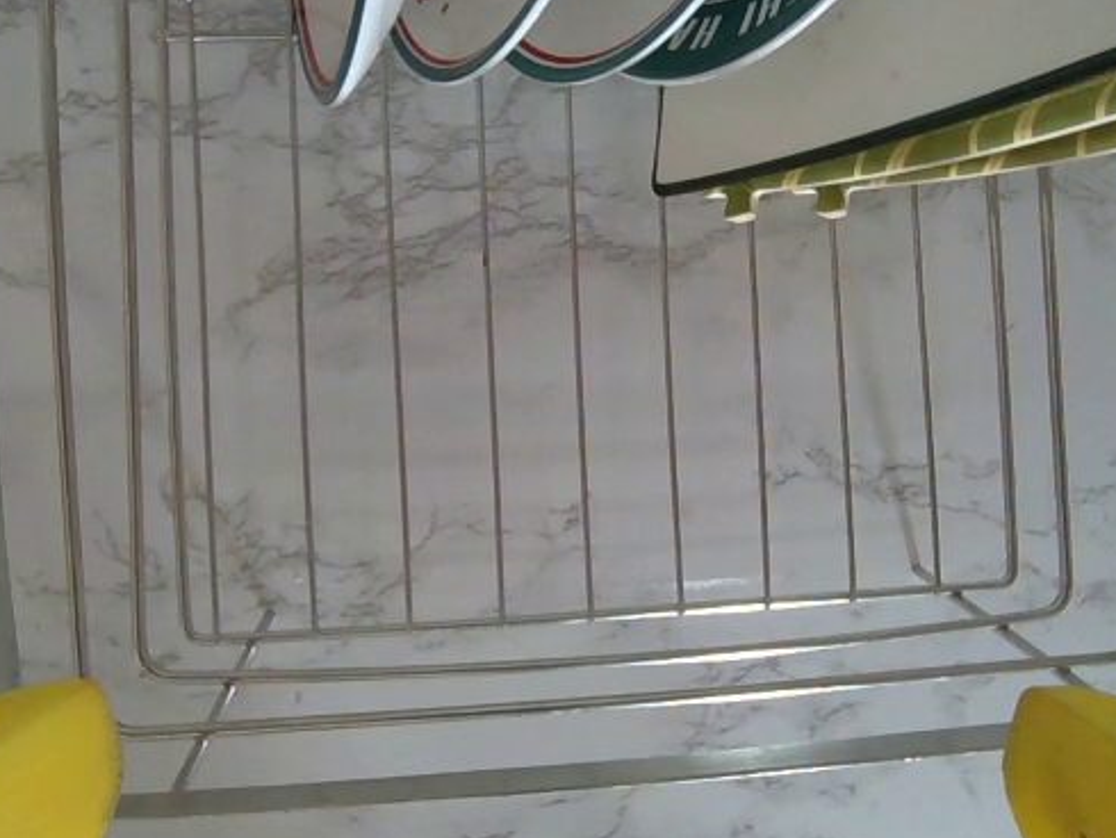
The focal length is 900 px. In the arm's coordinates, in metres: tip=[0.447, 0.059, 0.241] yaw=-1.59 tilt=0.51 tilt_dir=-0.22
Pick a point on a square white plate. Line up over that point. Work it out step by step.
Square white plate: pixel (1014, 14)
Going straight down, the gripper lands at: (492, 529)
Gap right in the picture: about 0.111 m
Gap up in the picture: about 0.126 m
Picture right, in the arm's axes = (cos(yaw), sin(yaw)) = (cos(-1.59), sin(-1.59)) = (-0.019, -1.000)
Picture up, in the arm's axes = (-sin(yaw), cos(yaw)) = (1.000, -0.019)
Move = gap right * picture right + gap up * picture up = 0.111 * (-0.019, -1.000) + 0.126 * (1.000, -0.019) = (0.124, -0.113) m
Goal = tip + move = (0.447, 0.059) + (0.124, -0.113) = (0.571, -0.054) m
Length of the move = sqrt(0.124^2 + (-0.113)^2) = 0.168 m
Lined up before moving (within 0.02 m)? 0.168 >= 0.02, so no
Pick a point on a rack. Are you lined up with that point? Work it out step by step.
Rack: pixel (581, 627)
Going straight down, the gripper lands at: (492, 529)
Gap right in the picture: about 0.032 m
Gap up in the picture: about -0.035 m
Picture right, in the arm's axes = (cos(yaw), sin(yaw)) = (cos(-1.59), sin(-1.59)) = (-0.019, -1.000)
Picture up, in the arm's axes = (-sin(yaw), cos(yaw)) = (1.000, -0.019)
Move = gap right * picture right + gap up * picture up = 0.032 * (-0.019, -1.000) + (-0.035) * (1.000, -0.019) = (-0.036, -0.031) m
Goal = tip + move = (0.447, 0.059) + (-0.036, -0.031) = (0.411, 0.028) m
Length of the move = sqrt((-0.036)^2 + (-0.031)^2) = 0.048 m
Lined up (within 0.02 m)? 0.048 >= 0.02, so no
